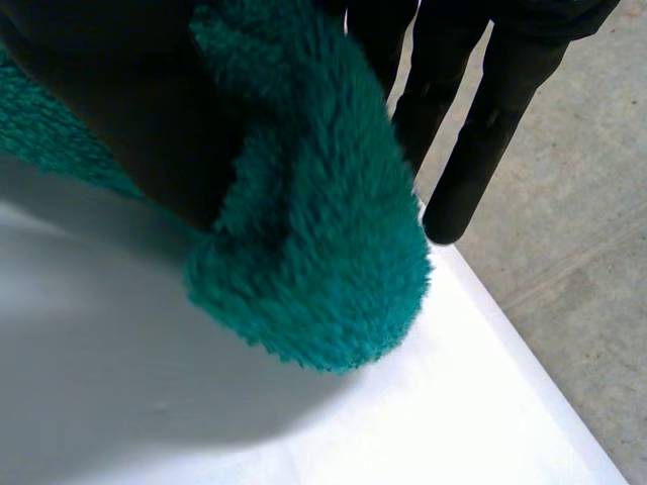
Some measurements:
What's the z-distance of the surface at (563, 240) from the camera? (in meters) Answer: Approx. 0.575 m.
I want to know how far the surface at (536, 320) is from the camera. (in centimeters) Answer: Approx. 57.6 cm.
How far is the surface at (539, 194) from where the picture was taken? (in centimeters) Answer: Approx. 60.7 cm.
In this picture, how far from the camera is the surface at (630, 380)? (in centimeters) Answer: Approx. 50.0 cm.
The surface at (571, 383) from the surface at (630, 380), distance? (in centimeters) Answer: Approx. 6.5 cm.
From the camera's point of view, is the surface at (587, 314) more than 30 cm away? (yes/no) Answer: Yes.
